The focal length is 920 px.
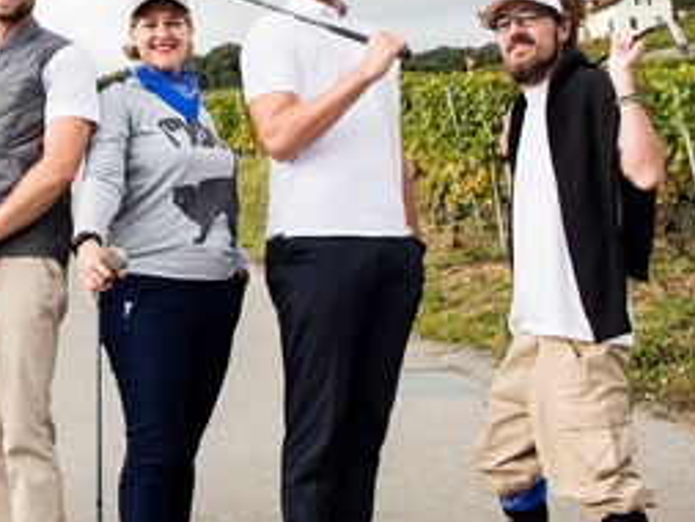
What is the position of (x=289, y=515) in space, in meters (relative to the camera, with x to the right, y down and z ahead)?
(-0.21, 0.84, 3.24)

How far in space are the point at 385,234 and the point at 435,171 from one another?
11.4m

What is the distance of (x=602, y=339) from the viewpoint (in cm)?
313

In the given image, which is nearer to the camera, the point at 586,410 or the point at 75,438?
the point at 586,410

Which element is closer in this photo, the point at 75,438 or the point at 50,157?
the point at 50,157

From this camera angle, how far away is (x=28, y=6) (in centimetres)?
320

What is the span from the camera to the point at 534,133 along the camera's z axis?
3.36 metres

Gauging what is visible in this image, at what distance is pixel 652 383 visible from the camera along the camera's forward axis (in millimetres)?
7036

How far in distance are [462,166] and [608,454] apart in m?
10.7

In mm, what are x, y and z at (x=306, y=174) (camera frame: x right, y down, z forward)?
(-151, -304, 3233)

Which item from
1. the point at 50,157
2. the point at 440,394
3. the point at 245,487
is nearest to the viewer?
the point at 50,157

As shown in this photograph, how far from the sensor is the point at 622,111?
122 inches

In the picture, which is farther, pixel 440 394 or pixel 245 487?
pixel 440 394

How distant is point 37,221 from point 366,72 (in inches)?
48.1

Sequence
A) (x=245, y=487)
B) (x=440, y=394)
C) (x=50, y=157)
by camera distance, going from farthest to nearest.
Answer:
(x=440, y=394), (x=245, y=487), (x=50, y=157)

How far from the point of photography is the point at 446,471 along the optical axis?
5.34 m

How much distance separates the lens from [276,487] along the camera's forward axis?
16.2 ft

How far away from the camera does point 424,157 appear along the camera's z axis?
1519 centimetres

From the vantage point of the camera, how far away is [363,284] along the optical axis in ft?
10.5

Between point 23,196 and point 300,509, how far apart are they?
1.39 meters

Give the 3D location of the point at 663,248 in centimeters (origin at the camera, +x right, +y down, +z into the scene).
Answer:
(370, -22, 1216)

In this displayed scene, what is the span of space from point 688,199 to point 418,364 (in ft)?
16.2

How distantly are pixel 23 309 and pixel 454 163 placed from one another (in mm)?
11177
